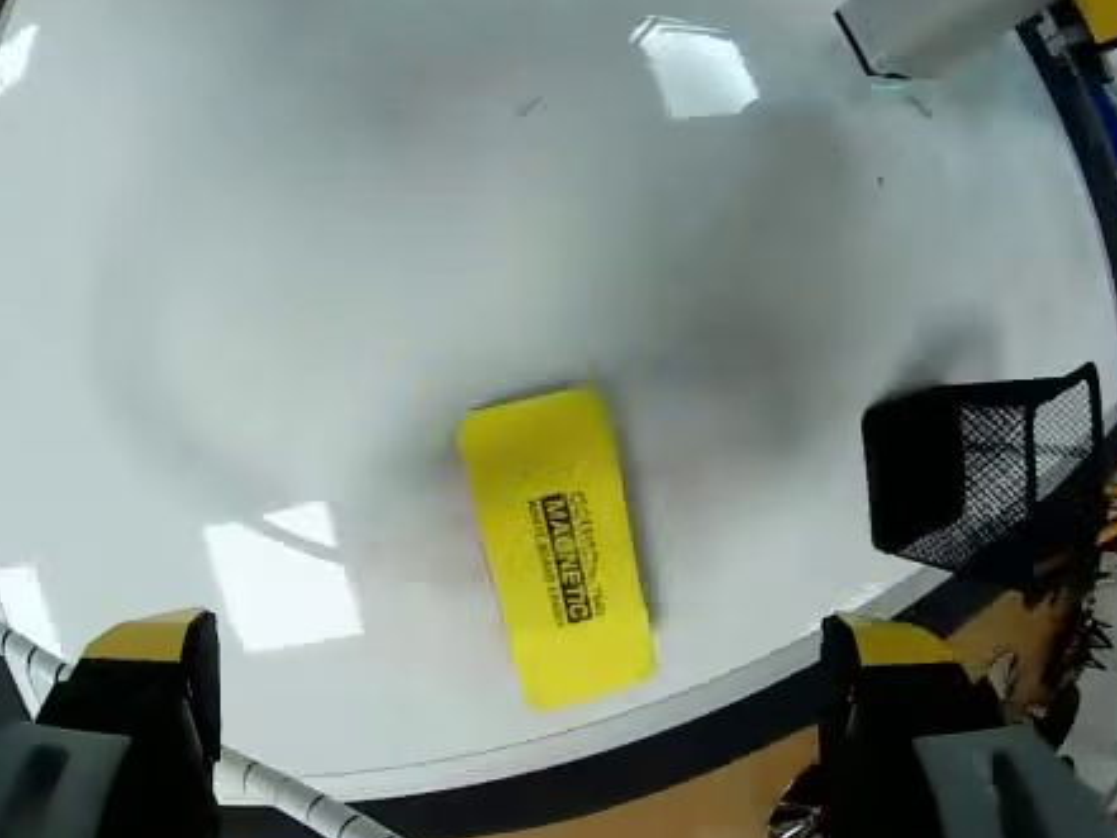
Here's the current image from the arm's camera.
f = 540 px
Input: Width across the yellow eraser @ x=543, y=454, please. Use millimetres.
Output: 47
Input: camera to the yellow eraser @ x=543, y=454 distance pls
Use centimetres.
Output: 17.0
